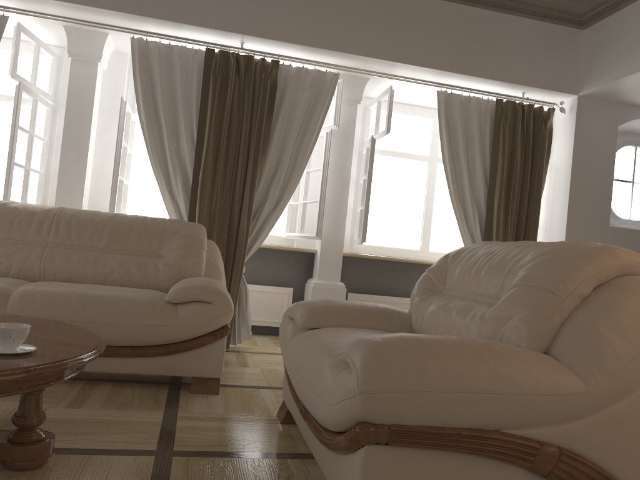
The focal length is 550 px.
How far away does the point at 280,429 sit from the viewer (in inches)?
93.8

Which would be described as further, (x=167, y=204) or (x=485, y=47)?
(x=485, y=47)

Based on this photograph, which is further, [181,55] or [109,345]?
[181,55]

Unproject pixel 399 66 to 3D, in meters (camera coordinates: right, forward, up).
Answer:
(0.63, 4.37, 1.37)

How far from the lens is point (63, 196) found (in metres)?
4.27

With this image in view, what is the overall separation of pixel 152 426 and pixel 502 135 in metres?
3.58

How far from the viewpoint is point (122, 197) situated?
477cm

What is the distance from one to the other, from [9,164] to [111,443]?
2.79 metres

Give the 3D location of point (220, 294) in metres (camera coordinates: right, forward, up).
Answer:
(-0.51, 2.83, -0.28)

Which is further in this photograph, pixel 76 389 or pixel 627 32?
pixel 627 32

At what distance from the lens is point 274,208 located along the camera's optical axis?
4.32 meters

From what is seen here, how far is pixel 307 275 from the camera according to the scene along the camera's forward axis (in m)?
5.05

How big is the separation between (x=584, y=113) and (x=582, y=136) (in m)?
0.20

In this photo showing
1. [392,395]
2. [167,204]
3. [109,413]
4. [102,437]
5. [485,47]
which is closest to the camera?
[392,395]

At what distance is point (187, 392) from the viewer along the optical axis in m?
2.80

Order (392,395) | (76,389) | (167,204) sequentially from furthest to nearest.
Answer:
1. (167,204)
2. (76,389)
3. (392,395)

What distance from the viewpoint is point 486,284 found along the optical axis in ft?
6.66

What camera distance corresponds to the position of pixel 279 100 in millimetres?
4277

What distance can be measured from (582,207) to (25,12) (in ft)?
14.8

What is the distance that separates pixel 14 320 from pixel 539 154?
4.07 metres

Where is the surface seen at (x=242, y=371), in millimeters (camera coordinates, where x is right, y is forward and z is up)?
(-474, 3404, -808)

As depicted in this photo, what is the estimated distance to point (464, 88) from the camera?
4527mm

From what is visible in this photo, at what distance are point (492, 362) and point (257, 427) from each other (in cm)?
124
